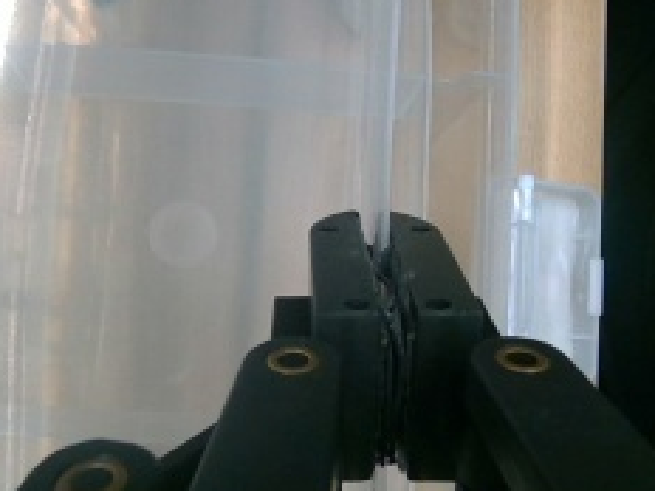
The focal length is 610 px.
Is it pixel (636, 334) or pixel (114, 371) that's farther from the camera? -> Pixel (636, 334).
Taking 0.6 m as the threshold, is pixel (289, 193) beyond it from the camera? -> No.
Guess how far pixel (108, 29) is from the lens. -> About 0.251 m.
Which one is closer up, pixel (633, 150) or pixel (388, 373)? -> Pixel (388, 373).
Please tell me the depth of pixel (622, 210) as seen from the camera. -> About 0.330 m.
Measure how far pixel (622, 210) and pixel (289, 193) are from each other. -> About 0.192 m.
